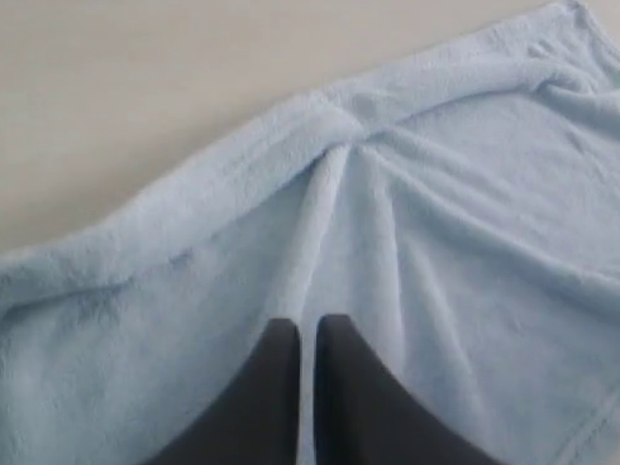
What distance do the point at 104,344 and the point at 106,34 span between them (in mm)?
190

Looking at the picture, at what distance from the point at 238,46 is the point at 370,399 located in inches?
13.84

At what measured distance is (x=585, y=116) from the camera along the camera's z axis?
513mm

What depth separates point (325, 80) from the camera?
1.364ft

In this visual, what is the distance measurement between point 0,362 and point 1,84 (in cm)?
14.8

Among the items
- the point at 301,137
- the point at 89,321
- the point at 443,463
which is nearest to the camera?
the point at 443,463

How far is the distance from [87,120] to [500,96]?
309mm

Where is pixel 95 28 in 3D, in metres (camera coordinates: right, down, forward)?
(-0.125, -0.119, 0.363)

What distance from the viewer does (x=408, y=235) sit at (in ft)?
1.225

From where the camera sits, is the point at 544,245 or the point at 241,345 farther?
the point at 544,245

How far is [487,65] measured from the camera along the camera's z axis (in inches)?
19.40

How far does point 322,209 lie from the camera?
35.7 cm

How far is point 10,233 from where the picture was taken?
28.3 cm

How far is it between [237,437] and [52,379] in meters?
0.212

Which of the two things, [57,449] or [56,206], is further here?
[56,206]

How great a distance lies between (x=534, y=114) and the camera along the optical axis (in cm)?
48.8

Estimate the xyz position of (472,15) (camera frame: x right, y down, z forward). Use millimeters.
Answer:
(137, -184, 528)

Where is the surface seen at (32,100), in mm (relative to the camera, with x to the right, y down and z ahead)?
(-143, -68, 322)

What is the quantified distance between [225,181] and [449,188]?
15.3 cm

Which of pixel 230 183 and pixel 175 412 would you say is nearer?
pixel 175 412

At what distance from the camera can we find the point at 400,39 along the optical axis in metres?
0.472

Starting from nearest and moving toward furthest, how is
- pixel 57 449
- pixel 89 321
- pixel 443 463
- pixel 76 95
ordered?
1. pixel 443 463
2. pixel 57 449
3. pixel 89 321
4. pixel 76 95

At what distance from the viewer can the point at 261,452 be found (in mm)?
70
